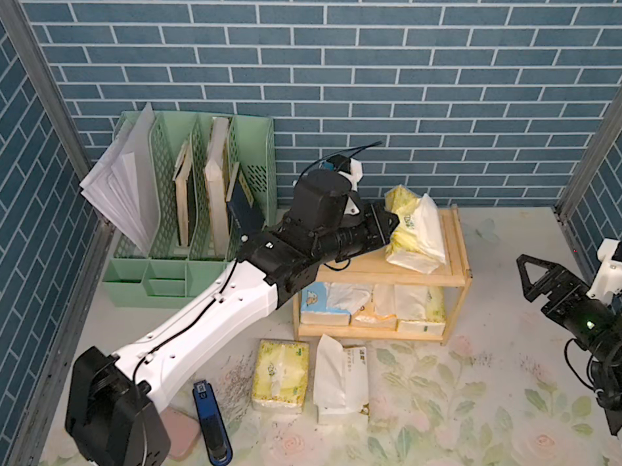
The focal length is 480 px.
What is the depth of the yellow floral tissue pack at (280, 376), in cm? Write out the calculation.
Real span ≈ 14.1 cm
Edges: (280, 338), (280, 413)
Span in the image = 413 − 338 = 75 px
Distance = focal length × real span / span in the image = 480 × 14.1 / 75 = 90.2 cm
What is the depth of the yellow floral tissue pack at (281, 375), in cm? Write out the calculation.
Real span ≈ 11.2 cm
Edges: (251, 375), (311, 375)
Span in the image = 311 − 251 = 60 px
Distance = focal length × real span / span in the image = 480 × 11.2 / 60 = 89.6 cm
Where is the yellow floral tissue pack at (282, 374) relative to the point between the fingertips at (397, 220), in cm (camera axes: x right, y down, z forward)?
-19.3, 27.9, 15.0
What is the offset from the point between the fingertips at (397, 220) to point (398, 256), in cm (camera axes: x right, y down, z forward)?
-0.2, 5.6, -2.1
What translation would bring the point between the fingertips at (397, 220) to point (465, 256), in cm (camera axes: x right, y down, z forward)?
13.4, 5.8, 9.2
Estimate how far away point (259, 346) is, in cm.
94.2
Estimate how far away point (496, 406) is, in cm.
91.5
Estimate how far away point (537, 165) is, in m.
1.178
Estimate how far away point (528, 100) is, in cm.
103.6
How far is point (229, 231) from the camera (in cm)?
105.9
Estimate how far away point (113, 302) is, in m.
1.041
